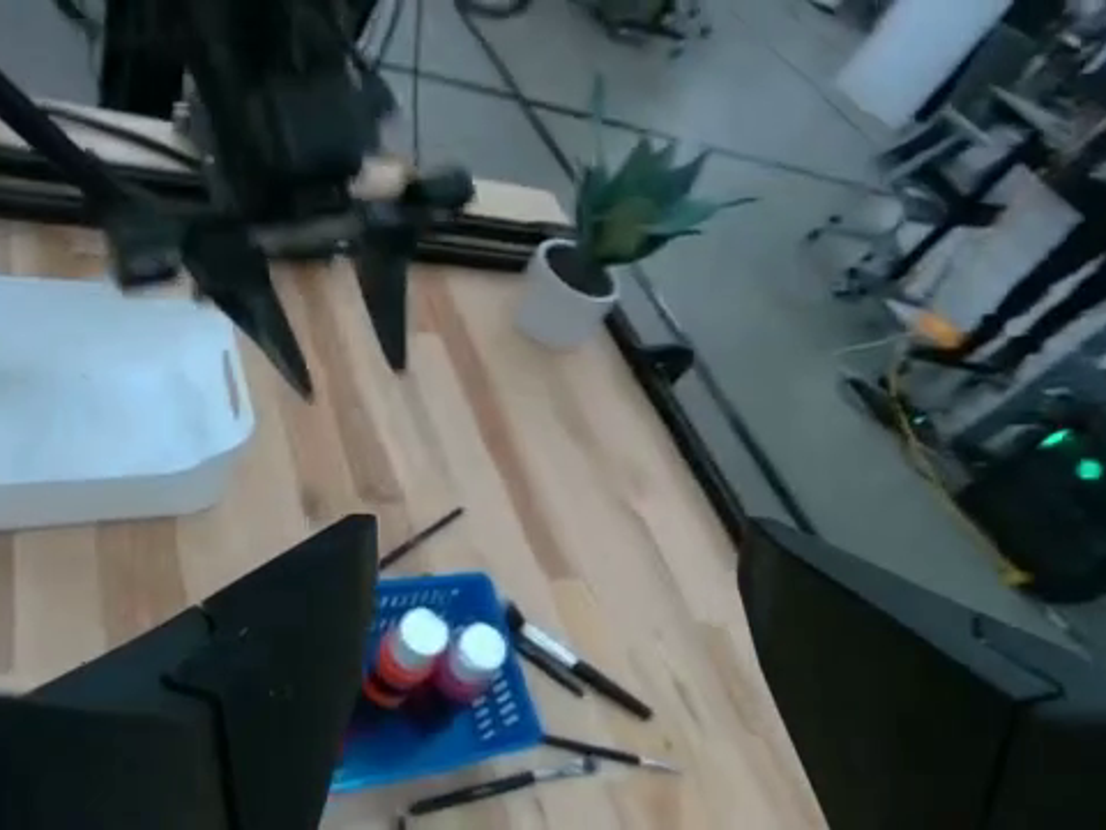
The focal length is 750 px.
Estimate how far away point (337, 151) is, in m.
0.327
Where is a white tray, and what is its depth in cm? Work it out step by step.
Location: (56, 393)
Endpoints: (54, 280), (54, 524)
Apparent span = 524 - 280 = 244 px
Actual span ≈ 15.7 cm
Depth = focal length × actual span / apparent span = 750 × 15.7 / 244 = 48.3 cm
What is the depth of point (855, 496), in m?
2.518
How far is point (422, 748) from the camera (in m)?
0.461
